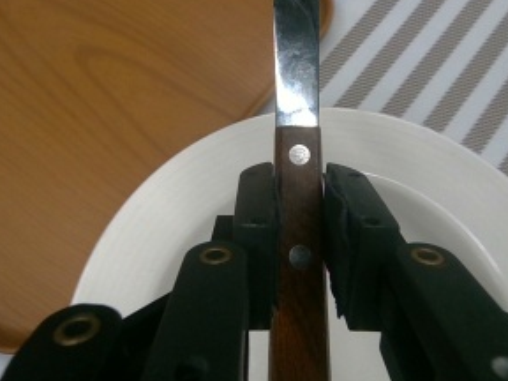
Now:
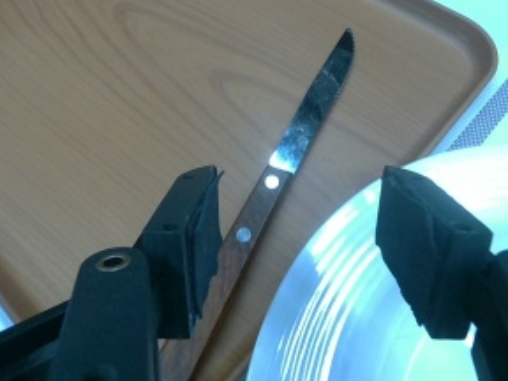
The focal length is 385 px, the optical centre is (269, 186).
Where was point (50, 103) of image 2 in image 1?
out of view
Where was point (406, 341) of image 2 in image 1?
hidden
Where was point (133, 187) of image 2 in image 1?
[13, 164]
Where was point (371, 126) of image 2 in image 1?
[214, 89]
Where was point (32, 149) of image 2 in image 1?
out of view
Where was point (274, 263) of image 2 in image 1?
hidden
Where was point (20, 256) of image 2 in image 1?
out of view
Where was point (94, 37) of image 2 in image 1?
out of view
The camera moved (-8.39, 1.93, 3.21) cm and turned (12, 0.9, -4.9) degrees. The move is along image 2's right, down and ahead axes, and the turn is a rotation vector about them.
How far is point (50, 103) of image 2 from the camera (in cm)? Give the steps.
In image 1: out of view, so can't triangulate
Estimated depth ≈ 20.5 cm
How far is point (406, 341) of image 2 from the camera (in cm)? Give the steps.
In image 1: hidden, so can't triangulate
Estimated depth ≈ 14.0 cm
